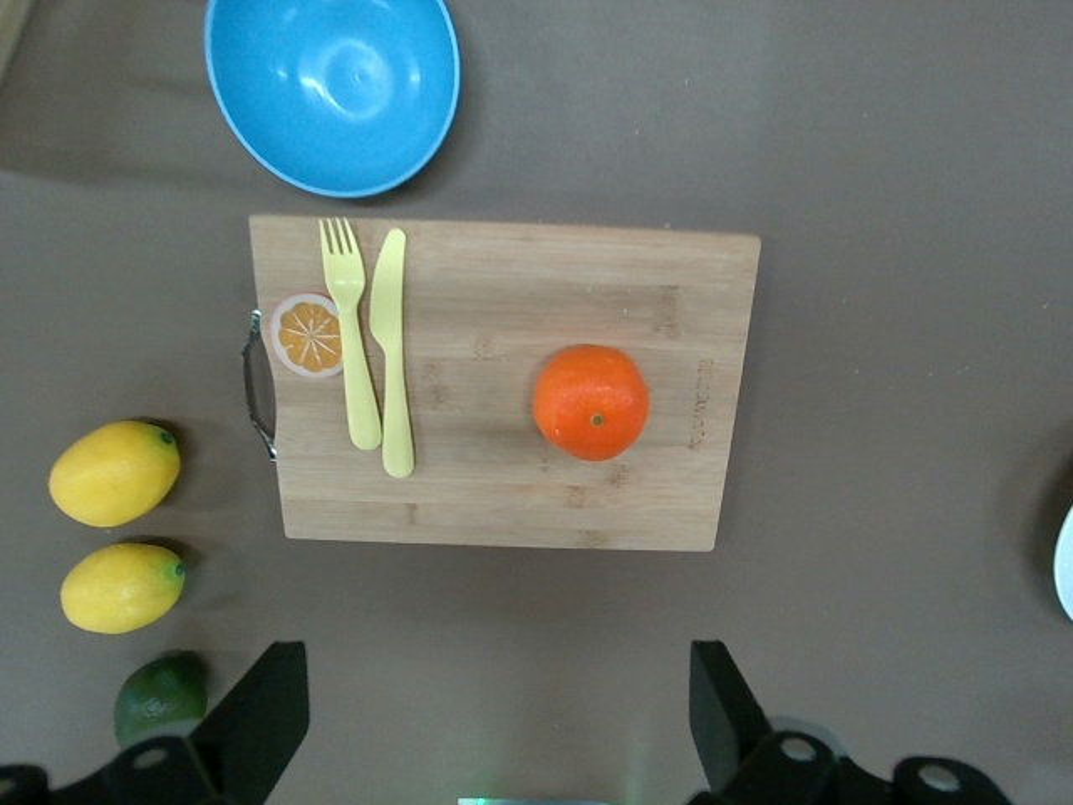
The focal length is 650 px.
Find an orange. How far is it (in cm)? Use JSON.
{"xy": [590, 398], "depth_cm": 39.6}
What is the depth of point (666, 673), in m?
0.554
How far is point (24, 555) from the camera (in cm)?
50.5
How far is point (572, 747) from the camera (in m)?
0.581
